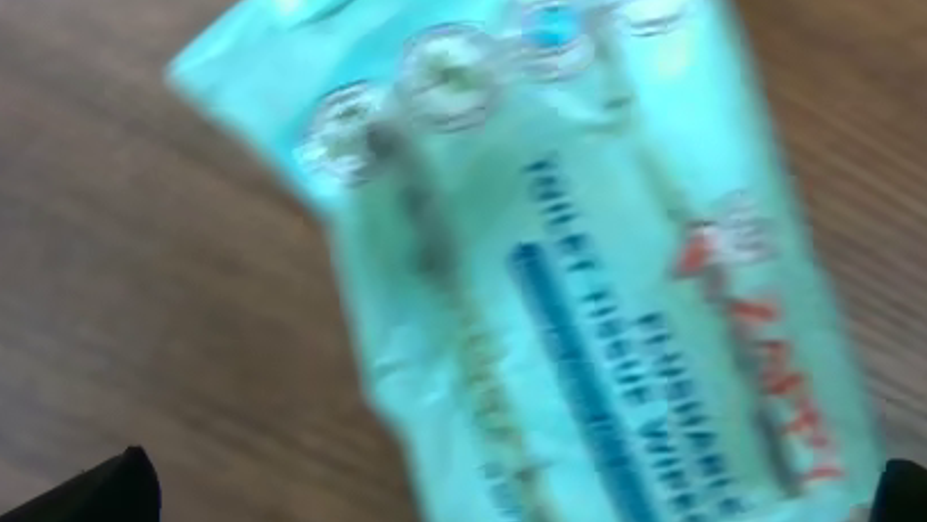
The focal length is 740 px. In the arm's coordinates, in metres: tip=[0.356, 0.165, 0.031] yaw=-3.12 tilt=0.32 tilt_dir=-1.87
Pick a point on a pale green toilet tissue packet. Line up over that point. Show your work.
Pale green toilet tissue packet: at (483, 80)
Where the gripper would land: (502, 442)
Offset right in the picture: about -0.003 m
Offset up in the picture: about 0.053 m
Picture right, in the arm's axes = (cos(yaw), sin(yaw)) = (cos(-3.12), sin(-3.12)) = (-1.000, -0.022)
Picture up, in the arm's axes = (-sin(yaw), cos(yaw)) = (0.022, -1.000)
Move = offset right * picture right + offset up * picture up = -0.003 * (-1.000, -0.022) + 0.053 * (0.022, -1.000) = (0.004, -0.053) m
New position = tip + move = (0.356, 0.165) + (0.004, -0.053) = (0.360, 0.112) m
Distance to move = sqrt(0.004^2 + (-0.053)^2) = 0.053 m
Lined up before the move (within 0.02 m)? 0.053 >= 0.02, so no
